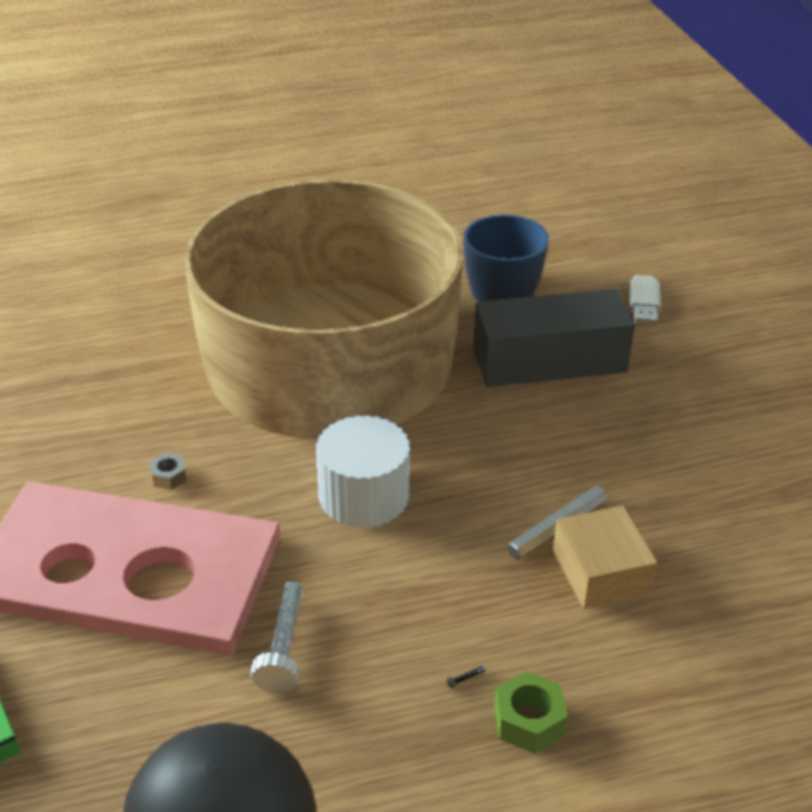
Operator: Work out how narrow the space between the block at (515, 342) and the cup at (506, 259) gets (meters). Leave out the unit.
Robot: 0.028
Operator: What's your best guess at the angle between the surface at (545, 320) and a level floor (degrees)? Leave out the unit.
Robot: 0
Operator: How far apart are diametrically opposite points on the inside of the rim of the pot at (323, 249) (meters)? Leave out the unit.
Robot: 0.136
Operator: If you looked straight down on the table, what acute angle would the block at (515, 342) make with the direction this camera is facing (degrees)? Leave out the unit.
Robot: 80
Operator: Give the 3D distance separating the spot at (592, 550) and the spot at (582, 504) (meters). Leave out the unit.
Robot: 0.042
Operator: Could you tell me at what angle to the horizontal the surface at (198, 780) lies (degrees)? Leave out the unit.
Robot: 9
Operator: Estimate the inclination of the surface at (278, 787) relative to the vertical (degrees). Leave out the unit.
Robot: 50
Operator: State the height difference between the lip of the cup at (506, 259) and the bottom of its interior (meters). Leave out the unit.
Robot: 0.034
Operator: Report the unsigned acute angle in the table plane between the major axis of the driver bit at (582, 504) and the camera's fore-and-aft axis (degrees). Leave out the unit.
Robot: 49
